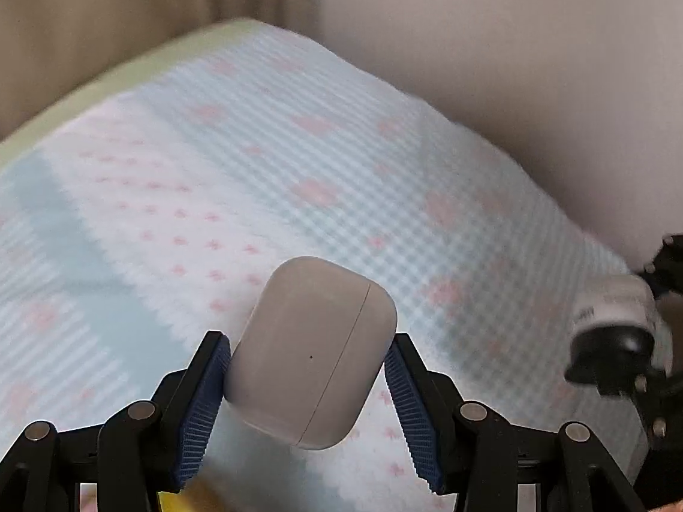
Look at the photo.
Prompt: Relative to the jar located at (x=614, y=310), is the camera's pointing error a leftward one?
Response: yes

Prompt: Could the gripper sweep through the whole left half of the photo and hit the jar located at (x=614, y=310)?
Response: no

